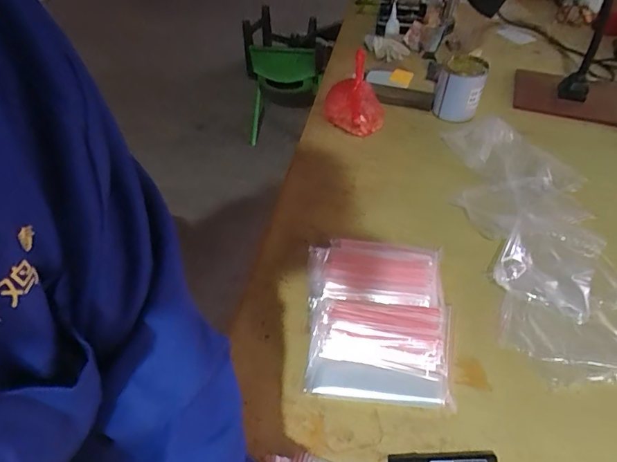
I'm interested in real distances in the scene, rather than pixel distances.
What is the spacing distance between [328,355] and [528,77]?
91.6 cm

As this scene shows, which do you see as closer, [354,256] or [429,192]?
[354,256]

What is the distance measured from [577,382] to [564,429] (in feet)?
0.236

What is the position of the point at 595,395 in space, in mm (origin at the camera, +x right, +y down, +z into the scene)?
(391, 225, 589)

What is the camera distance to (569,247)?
755 mm

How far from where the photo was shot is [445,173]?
897 millimetres

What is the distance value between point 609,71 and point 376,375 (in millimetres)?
1086

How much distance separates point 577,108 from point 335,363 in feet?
2.898

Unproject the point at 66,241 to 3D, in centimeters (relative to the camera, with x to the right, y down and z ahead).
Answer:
(-12.9, 0.5, 23.1)

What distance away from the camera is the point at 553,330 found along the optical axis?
2.115 ft

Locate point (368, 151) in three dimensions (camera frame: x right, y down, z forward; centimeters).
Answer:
(13.3, -17.9, 96.7)

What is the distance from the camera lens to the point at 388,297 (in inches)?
25.85

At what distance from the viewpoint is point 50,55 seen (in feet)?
0.686

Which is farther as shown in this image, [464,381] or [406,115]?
[406,115]

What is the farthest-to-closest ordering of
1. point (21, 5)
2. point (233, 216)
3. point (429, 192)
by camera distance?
1. point (233, 216)
2. point (429, 192)
3. point (21, 5)

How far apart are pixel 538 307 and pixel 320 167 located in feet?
1.613

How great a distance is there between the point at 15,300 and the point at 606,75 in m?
1.376

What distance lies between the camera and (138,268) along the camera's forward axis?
288 mm

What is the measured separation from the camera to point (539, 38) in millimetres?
1230

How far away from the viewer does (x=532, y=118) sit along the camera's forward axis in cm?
103.0

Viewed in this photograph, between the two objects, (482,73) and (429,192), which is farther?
(482,73)

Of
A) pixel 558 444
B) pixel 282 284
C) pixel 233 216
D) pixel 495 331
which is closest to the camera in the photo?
pixel 558 444

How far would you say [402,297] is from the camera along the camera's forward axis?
65.4 centimetres
